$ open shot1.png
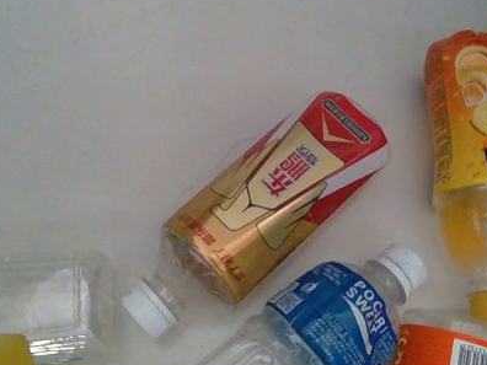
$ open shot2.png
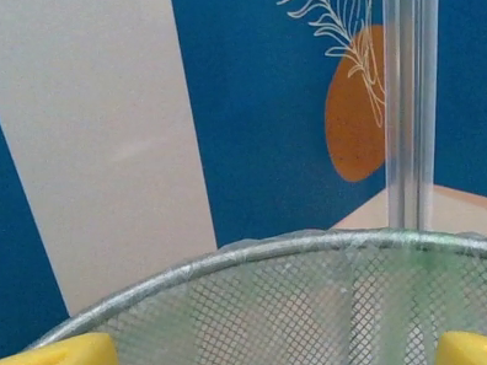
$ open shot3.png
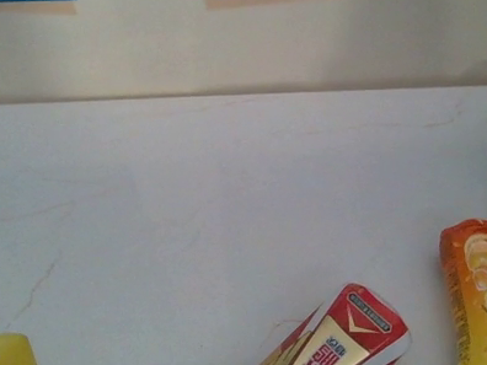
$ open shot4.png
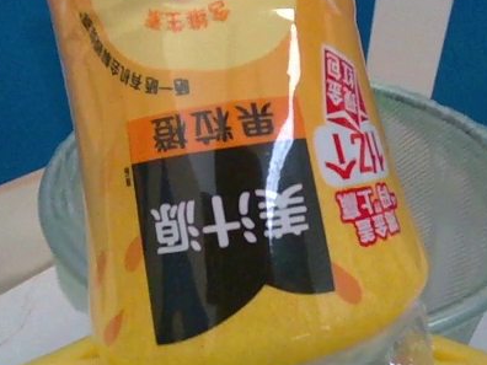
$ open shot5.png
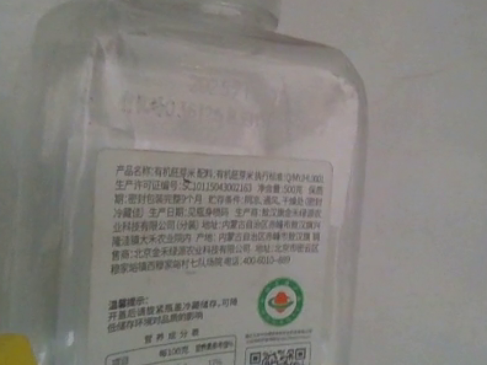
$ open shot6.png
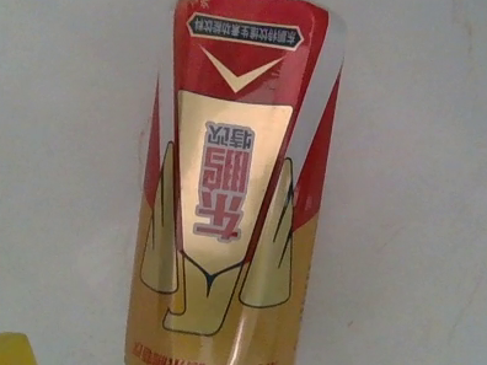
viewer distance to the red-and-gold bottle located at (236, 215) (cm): 15.6
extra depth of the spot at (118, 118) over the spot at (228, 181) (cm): 7.1
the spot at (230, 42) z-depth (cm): 15.8
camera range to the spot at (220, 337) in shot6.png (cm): 15.6
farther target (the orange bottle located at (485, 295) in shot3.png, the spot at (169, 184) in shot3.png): spot at (169, 184) in shot3.png
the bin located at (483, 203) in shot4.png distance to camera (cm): 27.4
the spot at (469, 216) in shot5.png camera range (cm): 22.4
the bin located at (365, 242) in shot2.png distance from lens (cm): 19.9
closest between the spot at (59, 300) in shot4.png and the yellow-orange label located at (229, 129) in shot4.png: yellow-orange label located at (229, 129) in shot4.png
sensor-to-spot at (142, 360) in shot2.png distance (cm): 19.1
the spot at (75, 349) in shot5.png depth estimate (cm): 9.7
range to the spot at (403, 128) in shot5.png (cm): 20.1
